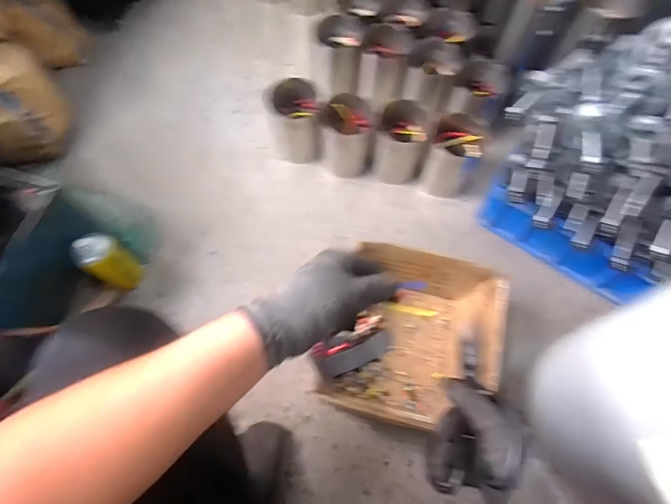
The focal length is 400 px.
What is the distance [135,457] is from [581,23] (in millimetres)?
1033

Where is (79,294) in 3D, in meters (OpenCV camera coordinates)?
(-0.515, 0.086, 0.813)

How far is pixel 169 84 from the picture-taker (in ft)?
3.490

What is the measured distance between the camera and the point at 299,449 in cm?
74.5

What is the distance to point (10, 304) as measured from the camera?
631 millimetres

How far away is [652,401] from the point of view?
1.305 ft

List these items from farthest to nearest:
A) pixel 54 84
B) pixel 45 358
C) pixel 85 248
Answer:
pixel 54 84, pixel 85 248, pixel 45 358

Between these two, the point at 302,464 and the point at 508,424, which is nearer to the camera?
the point at 508,424

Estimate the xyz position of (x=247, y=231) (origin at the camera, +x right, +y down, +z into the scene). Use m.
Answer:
(-0.212, -0.049, 0.977)

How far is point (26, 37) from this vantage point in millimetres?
939

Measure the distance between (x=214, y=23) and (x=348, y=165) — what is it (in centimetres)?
63.4

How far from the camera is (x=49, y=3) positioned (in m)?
1.088

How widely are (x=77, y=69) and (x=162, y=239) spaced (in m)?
0.511

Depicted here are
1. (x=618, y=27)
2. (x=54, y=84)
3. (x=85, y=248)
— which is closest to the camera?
(x=85, y=248)

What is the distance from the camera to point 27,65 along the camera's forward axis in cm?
95.3

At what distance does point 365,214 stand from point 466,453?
635 millimetres

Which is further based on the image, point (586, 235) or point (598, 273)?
point (598, 273)

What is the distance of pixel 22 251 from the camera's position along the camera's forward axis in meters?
0.632

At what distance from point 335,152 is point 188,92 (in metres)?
0.443

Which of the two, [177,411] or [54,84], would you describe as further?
[54,84]

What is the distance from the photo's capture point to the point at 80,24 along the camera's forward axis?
1.178m

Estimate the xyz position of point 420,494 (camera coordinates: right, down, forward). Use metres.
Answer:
(0.150, 0.429, 0.716)

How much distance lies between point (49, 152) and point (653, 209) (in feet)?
4.047
